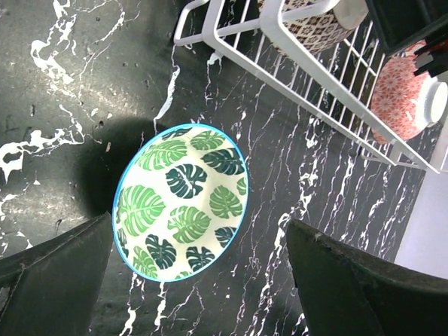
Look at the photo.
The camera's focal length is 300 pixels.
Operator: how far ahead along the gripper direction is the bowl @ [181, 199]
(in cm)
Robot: About 8.1 centimeters along the axis.
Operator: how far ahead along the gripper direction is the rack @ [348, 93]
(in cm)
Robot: About 10.8 centimeters along the axis.
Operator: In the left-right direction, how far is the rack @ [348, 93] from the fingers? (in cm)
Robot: Around 10.9 centimeters to the right.
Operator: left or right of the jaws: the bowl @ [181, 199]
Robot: Left, judging by the image.
